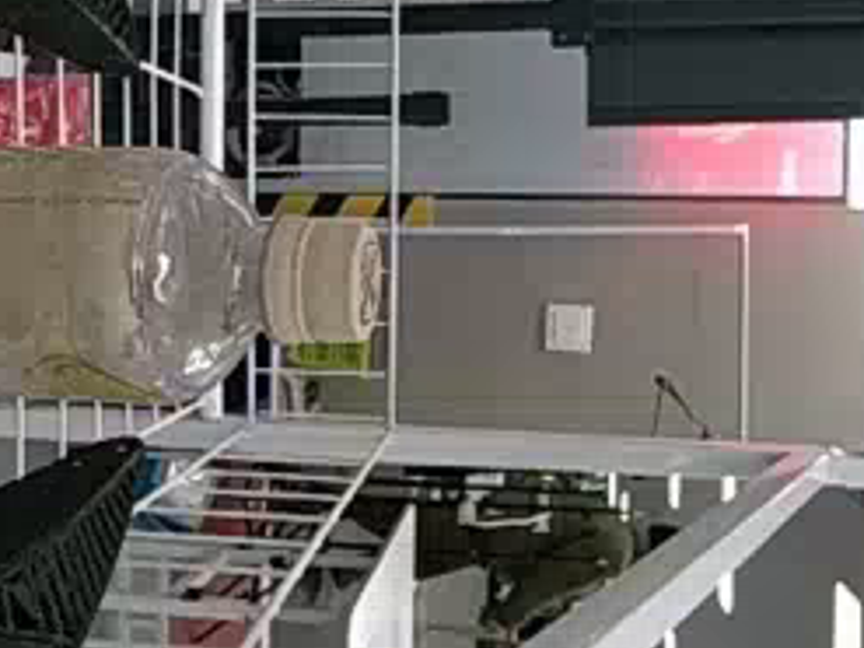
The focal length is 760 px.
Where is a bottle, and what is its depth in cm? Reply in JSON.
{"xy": [36, 271], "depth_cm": 16.2}
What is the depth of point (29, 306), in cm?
16.2
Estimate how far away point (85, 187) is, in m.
0.168
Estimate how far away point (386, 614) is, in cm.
142.6
